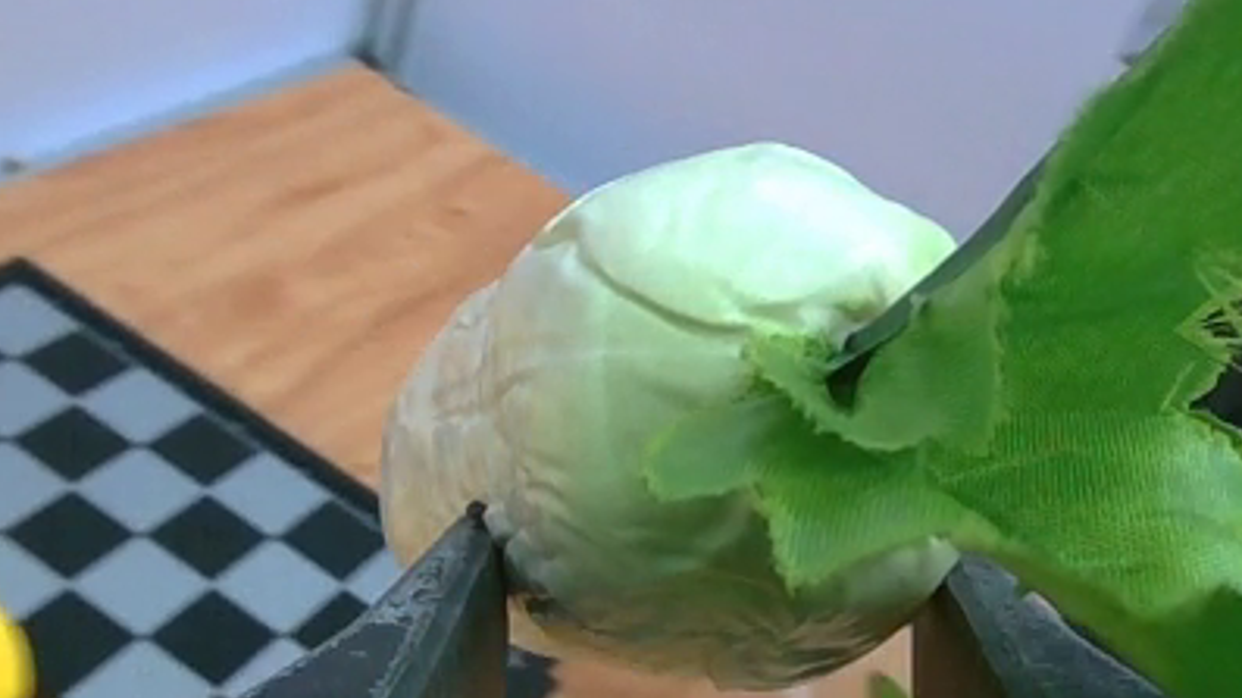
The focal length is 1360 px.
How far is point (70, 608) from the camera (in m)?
0.490
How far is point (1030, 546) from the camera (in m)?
0.089
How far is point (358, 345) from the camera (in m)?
0.712
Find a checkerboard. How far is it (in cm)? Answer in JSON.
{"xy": [186, 561], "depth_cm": 52.4}
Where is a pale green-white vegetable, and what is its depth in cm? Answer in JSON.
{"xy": [730, 248], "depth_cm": 11.8}
